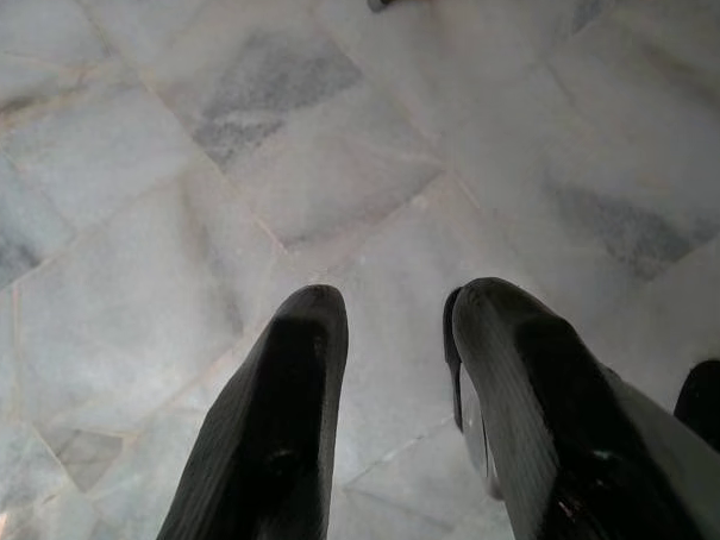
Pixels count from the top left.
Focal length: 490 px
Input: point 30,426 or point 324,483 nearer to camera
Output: Point 324,483 is nearer.
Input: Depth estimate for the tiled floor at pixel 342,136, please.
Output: Maybe 68.6 centimetres.
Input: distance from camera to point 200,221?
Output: 70.7 centimetres or so.
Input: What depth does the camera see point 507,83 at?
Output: Its depth is about 66.5 centimetres.
